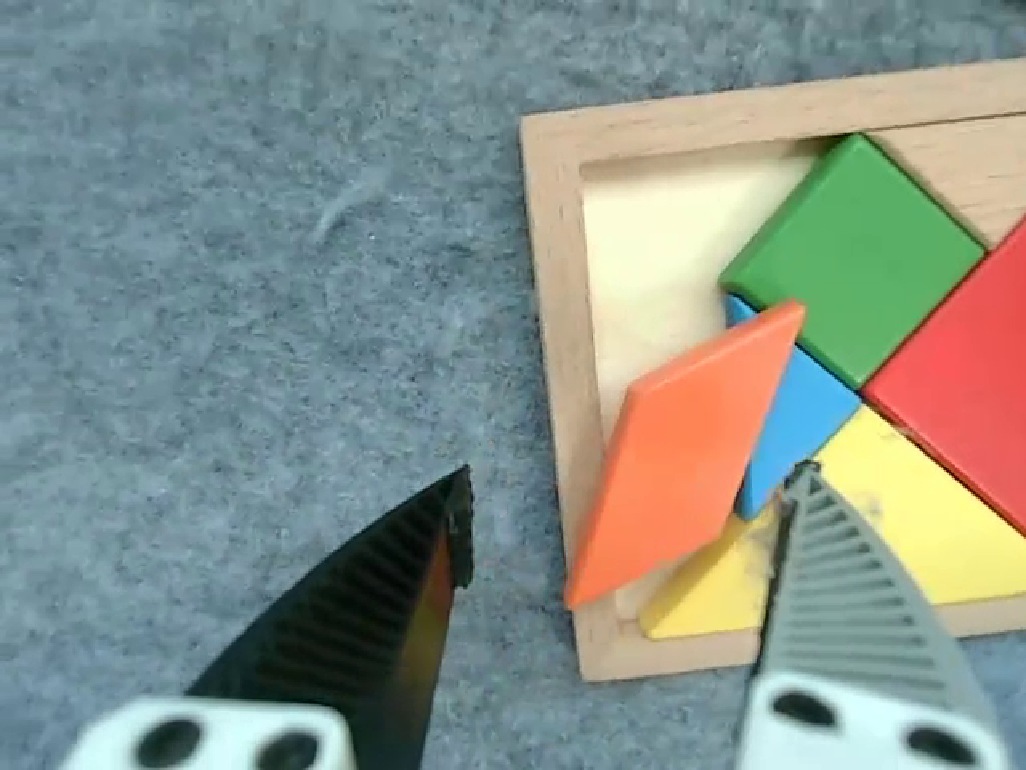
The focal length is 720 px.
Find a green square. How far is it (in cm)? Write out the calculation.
Location: (850, 247)
Endpoints: (786, 202), (917, 326)
Apparent size = sqrt((917 - 786)**2 + (326 - 202)**2) = 180 px
Physical size ~ 3.5 cm
Distance = focal length * physical size / apparent size = 720 * 3.5 / 180 = 14.0 cm
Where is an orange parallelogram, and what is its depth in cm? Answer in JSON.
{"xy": [682, 451], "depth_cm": 14.0}
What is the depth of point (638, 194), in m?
0.14
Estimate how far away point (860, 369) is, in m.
0.14
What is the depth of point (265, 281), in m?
0.14
